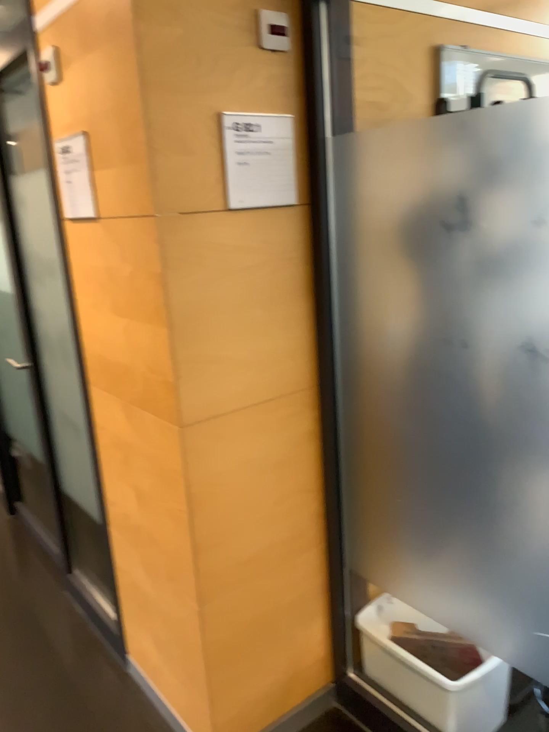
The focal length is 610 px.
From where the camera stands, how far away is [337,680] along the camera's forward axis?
201 centimetres

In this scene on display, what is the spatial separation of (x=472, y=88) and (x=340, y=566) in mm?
1525

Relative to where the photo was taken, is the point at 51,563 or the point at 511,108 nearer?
the point at 511,108

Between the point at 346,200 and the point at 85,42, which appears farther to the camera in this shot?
the point at 346,200

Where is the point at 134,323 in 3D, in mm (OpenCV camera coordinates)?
(-367, -92, 1622)

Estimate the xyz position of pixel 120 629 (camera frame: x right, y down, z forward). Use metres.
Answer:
(-0.59, 1.05, 2.37)

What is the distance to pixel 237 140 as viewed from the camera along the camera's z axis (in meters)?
1.43

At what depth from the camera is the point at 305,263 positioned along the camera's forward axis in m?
1.62

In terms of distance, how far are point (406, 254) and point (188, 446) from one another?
719 millimetres

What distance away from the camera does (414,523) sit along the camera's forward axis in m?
1.60

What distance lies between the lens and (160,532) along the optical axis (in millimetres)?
1777

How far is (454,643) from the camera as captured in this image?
1.79 metres

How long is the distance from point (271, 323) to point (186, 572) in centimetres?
73

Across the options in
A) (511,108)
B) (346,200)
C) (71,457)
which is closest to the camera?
(511,108)

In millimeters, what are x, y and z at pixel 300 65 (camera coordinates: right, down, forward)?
(68, -735, 1543)

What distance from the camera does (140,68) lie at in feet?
4.17

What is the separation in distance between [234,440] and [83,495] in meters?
0.88

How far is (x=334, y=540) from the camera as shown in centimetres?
187

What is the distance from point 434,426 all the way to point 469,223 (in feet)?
1.61

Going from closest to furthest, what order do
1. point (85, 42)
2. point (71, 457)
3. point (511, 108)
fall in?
point (511, 108), point (85, 42), point (71, 457)

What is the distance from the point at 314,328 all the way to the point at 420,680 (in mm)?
1035

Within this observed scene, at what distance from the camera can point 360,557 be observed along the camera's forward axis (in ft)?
5.99

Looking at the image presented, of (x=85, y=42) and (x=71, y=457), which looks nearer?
(x=85, y=42)
